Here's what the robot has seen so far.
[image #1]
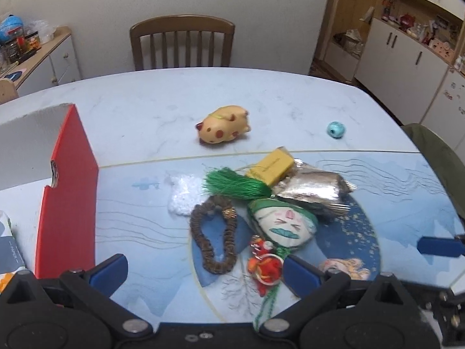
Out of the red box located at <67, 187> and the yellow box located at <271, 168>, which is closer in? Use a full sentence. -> Looking at the red box located at <67, 187> and the yellow box located at <271, 168>, what sits nearer the lens is the red box.
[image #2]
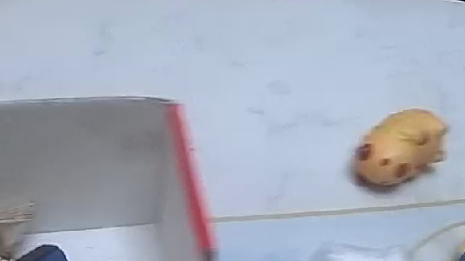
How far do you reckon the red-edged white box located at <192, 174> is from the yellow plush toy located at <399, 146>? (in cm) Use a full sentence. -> The segment joining the red-edged white box located at <192, 174> and the yellow plush toy located at <399, 146> has a length of 19.3cm.
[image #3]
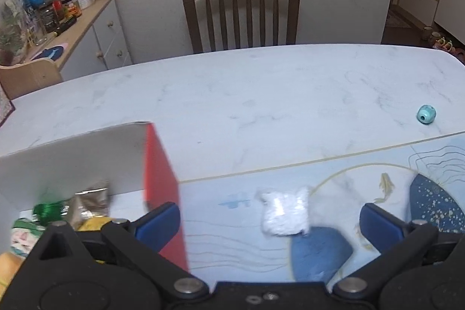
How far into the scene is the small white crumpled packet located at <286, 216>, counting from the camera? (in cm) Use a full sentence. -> The small white crumpled packet located at <286, 216> appears at a camera distance of 28.9cm.
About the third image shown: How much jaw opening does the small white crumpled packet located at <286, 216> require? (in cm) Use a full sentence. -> The small white crumpled packet located at <286, 216> has a width of 5.0cm.
